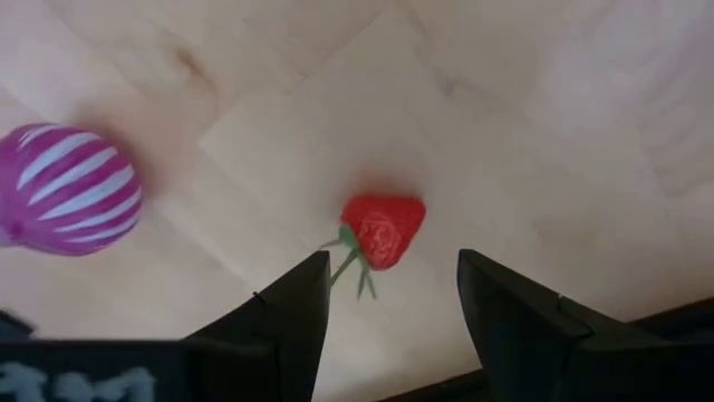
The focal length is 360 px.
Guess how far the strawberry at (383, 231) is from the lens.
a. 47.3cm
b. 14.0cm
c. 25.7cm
b. 14.0cm
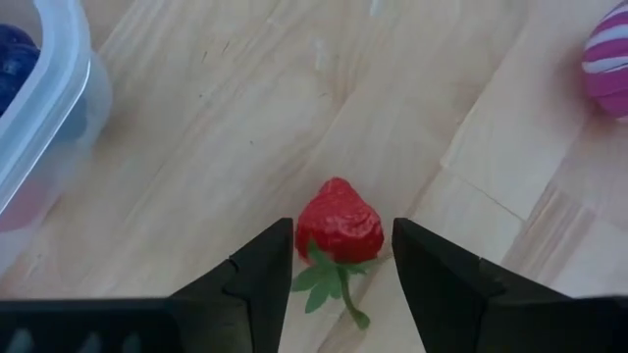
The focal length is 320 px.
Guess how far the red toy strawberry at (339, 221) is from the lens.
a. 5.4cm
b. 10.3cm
b. 10.3cm
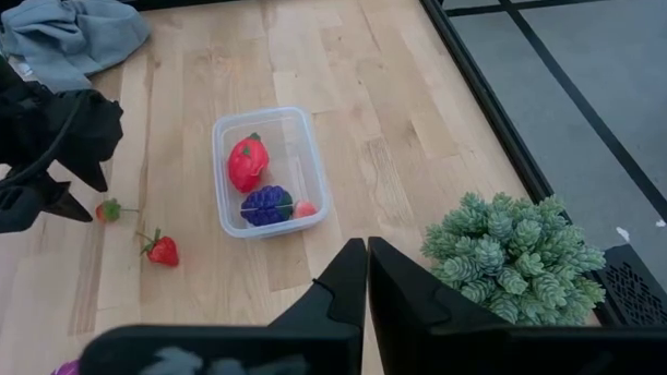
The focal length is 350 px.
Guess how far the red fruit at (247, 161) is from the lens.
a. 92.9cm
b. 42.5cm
b. 42.5cm
